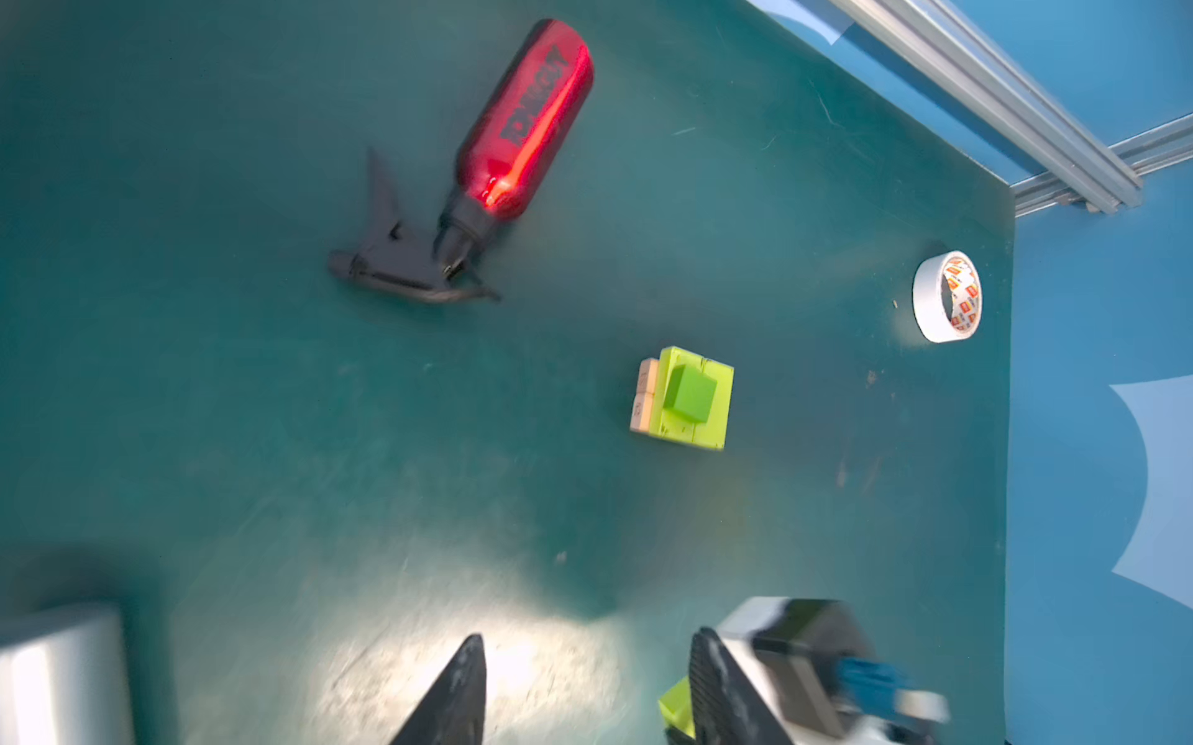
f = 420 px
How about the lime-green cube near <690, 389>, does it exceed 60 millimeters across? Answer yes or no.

No.

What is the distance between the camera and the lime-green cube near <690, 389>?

290 millimeters.

